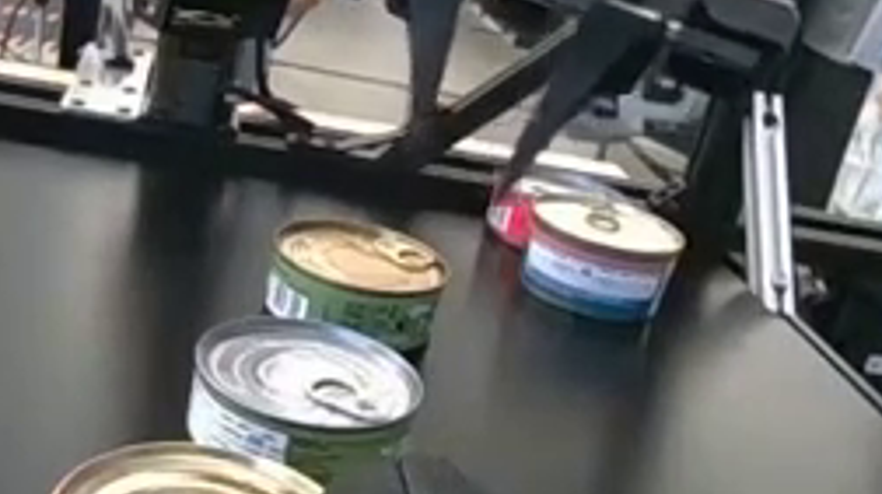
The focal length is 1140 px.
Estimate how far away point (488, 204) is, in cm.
75.9
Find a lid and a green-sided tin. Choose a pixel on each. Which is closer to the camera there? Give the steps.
Lid: pixel (302, 373), depth ≈ 41.1 cm
Green-sided tin: pixel (355, 275), depth ≈ 53.3 cm
Depths: 41.1 < 53.3
Closer to the camera: lid
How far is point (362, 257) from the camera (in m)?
0.551
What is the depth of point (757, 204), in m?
0.728
